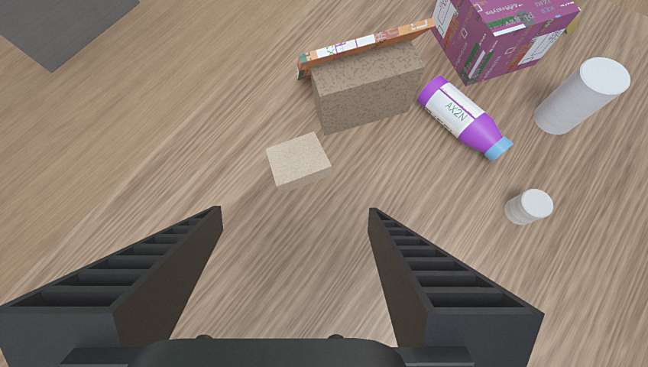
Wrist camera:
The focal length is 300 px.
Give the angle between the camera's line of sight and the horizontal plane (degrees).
69°

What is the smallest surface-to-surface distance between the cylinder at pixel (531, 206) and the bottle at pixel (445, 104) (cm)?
4.7 cm

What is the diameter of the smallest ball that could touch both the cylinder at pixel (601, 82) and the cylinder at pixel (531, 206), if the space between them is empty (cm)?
10.4 cm

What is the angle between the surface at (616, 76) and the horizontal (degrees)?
0°

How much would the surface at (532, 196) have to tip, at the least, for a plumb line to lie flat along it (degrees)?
90°

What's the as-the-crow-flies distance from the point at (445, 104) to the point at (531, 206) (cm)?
14.9 cm

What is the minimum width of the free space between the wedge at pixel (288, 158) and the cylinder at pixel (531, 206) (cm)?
20.9 cm

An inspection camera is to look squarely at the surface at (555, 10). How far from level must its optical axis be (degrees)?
90°

